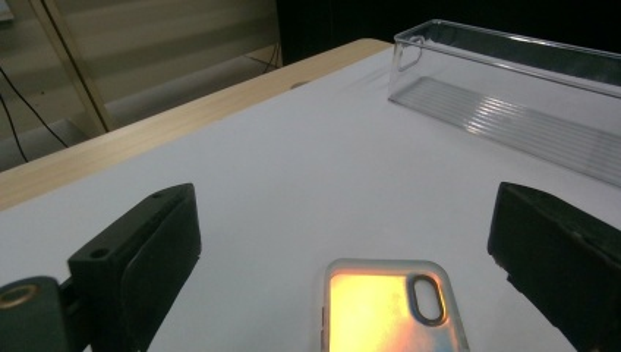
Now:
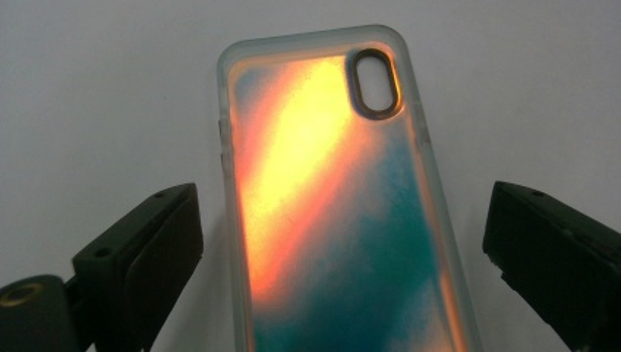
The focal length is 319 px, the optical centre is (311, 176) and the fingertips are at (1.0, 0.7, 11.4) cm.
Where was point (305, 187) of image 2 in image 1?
out of view
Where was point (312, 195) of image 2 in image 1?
out of view
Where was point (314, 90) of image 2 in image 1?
[385, 297]
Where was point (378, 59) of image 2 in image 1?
[429, 282]
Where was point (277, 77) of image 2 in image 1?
[361, 284]
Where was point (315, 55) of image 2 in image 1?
[387, 273]
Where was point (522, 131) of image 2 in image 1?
out of view
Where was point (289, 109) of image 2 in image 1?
[368, 308]
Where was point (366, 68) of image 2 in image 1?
[421, 287]
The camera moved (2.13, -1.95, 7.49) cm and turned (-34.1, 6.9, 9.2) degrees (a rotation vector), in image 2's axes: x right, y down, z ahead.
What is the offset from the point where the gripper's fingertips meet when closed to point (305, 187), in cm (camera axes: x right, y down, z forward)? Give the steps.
Same point in image 1: out of view, so can't triangulate
Depth by eye ≈ 11.9 cm
Right of the camera = (x - centre x) × depth / focal length = (305 - 311) × 11.9 / 319 = -0.2 cm
Down from the camera = (y - centre y) × depth / focal length = (187 - 176) × 11.9 / 319 = 0.4 cm
From the fingertips = (right, down, depth) - fingertips = (-0.2, 0.4, 11.9) - (1.0, 0.7, 11.4) = (-1.2, -0.3, 0.5) cm
Would closing now pinch that exact spot? maybe
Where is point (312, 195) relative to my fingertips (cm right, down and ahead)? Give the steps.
Same point in image 1: out of view, so can't triangulate
Depth by eye ≈ 11.9 cm
Right of the camera = (x - centre x) × depth / focal length = (312 - 311) × 11.9 / 319 = 0.0 cm
Down from the camera = (y - centre y) × depth / focal length = (195 - 176) × 11.9 / 319 = 0.7 cm
From the fingertips = (right, down, depth) - fingertips = (0.0, 0.7, 11.9) - (1.0, 0.7, 11.4) = (-1.0, 0.0, 0.5) cm
Would closing now pinch that exact spot? maybe
